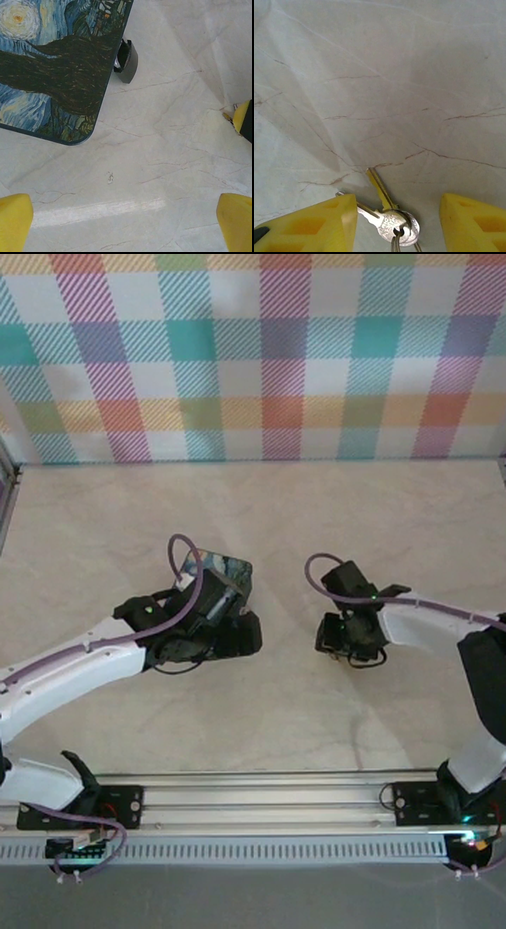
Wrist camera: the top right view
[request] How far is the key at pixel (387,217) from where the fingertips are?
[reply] 10 millimeters
